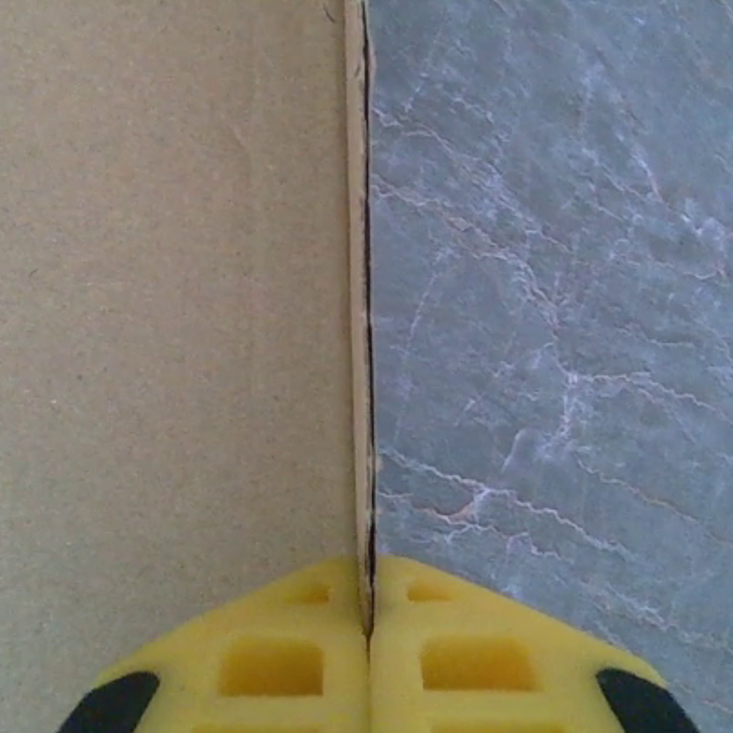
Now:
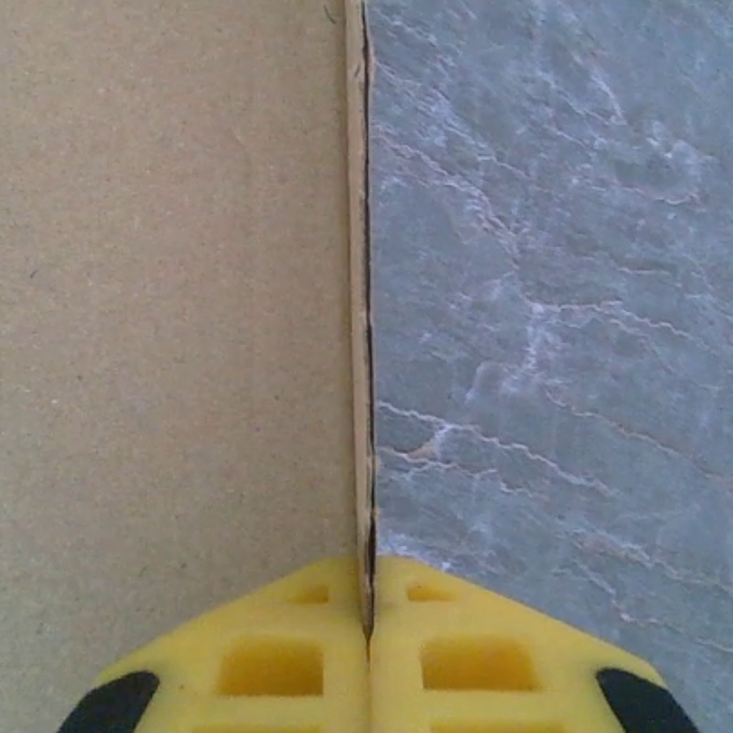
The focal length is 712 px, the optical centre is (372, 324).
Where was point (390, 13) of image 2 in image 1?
[452, 90]
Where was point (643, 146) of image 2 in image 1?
[676, 222]
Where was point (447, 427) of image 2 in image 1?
[485, 491]
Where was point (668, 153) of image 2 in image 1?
[699, 229]
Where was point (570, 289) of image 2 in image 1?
[603, 360]
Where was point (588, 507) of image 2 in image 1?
[610, 570]
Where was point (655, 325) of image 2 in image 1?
[679, 396]
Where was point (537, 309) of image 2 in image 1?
[573, 379]
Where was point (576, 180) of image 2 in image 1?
[613, 254]
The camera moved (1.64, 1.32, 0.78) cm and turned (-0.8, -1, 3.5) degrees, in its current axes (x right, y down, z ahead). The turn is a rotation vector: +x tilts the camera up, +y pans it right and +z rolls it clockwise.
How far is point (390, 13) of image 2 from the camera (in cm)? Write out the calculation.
In image 1: (452, 90)
Lens distortion: small
Corrected for the turn = (452, 90) rotated by (0.8, 1, -3.5) degrees = (450, 74)
Shift in y = 74 - 13 = 61 px
Pixels from centre = 74 - 324 = -250 px
Depth = (focal length · move down - pixels from centre · move ahead) / shift = (712 · 1.32 - (-250) · 0.78) / 61 = (939.84 - (-195)) / 61 = 1134.84 / 61 = 18.6 cm
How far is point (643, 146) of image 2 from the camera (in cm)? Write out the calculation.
In image 1: (676, 222)
Lens distortion: small
Corrected for the turn = (676, 222) rotated by (0.8, 1, -3.5) degrees = (684, 192)
Shift in y = 192 - 146 = 46 px
Pixels from centre = 192 - 324 = -132 px
Depth = (focal length · move down - pixels from centre · move ahead) / shift = (712 · 1.32 - (-132) · 0.78) / 46 = (939.84 - (-102.96)) / 46 = 1042.8 / 46 = 22.7 cm
